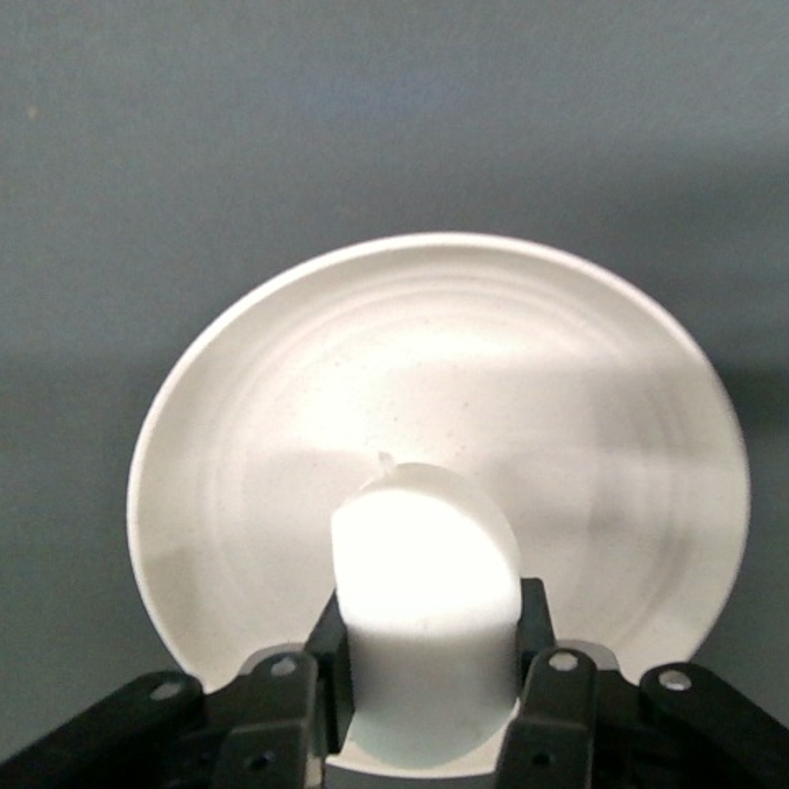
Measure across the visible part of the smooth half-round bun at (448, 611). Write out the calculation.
Real size ~ 3.9 cm
Edge pixels: (344, 621), (521, 605)
Apparent size = sqrt((521 - 344)**2 + (621 - 605)**2) = 178 px
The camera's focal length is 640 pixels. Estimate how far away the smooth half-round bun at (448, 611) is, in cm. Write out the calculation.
Depth = focal length * real size / apparent size = 640 * 3.9 / 178 = 14.0 cm
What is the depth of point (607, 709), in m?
0.11
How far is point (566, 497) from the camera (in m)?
0.22
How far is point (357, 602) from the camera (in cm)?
13.5
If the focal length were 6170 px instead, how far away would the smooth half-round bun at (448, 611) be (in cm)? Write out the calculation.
Depth = focal length * real size / apparent size = 6170 * 3.9 / 178 = 135.2 cm
